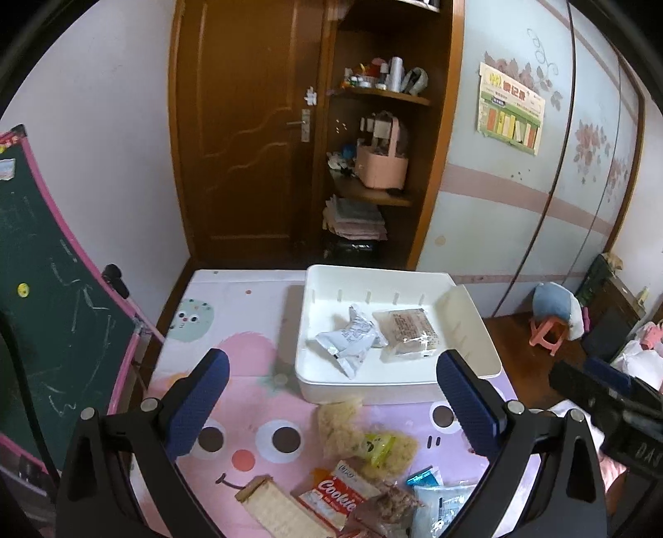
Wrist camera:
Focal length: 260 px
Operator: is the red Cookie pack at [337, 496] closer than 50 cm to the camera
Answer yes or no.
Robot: yes
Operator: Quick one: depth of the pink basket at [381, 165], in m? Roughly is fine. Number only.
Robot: 0.95
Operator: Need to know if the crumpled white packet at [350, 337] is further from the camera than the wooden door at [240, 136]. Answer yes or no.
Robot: no
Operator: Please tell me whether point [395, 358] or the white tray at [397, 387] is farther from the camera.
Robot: point [395, 358]
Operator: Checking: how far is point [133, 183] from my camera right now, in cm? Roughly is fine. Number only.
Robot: 86
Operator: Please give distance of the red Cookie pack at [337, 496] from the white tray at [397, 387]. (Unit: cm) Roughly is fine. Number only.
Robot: 16
